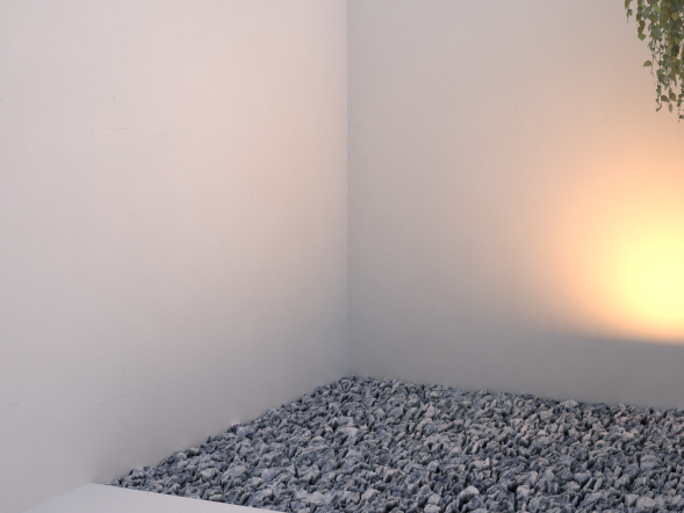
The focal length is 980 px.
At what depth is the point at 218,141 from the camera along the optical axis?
3865 mm

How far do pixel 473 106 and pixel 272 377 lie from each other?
1.39m

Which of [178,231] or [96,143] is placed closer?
[96,143]

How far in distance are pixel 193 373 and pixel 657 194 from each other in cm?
188

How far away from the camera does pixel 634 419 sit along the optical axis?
12.4 feet

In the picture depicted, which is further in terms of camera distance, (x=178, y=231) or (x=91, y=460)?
(x=178, y=231)

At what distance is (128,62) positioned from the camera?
3480mm

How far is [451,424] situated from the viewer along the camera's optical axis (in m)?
3.89

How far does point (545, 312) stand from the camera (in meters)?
4.15

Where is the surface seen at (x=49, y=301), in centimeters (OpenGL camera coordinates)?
(-83, -13, -330)

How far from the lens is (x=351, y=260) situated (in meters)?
4.64

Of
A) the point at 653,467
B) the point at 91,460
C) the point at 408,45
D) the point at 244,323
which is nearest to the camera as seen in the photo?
the point at 653,467

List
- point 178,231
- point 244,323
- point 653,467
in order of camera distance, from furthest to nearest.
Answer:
point 244,323 > point 178,231 > point 653,467

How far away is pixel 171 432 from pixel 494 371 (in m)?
1.34

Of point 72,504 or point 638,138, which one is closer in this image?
point 72,504

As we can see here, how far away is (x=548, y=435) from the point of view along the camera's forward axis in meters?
3.71

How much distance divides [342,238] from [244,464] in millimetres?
1299

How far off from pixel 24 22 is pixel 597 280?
2.23 m

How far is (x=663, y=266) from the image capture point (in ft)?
12.6

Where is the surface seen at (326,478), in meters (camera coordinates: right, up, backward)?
(-0.02, -0.75, -3.43)

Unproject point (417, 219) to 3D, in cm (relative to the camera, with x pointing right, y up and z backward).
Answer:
(33, 16, -443)

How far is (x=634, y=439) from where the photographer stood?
3.57m

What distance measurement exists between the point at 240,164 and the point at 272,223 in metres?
0.31
